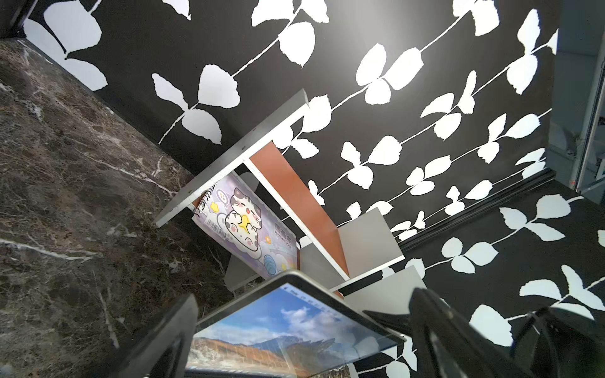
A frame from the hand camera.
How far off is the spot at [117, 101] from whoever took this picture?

19.1 inches

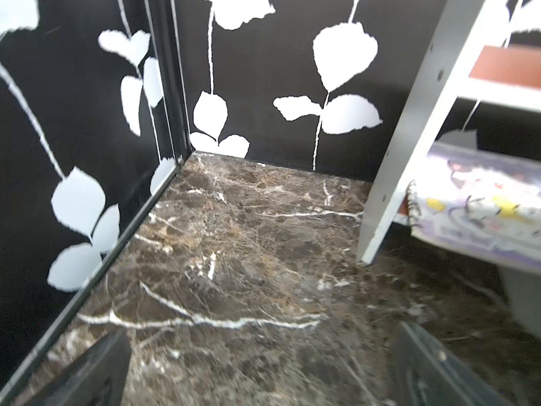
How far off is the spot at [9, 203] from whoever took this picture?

10.1 inches

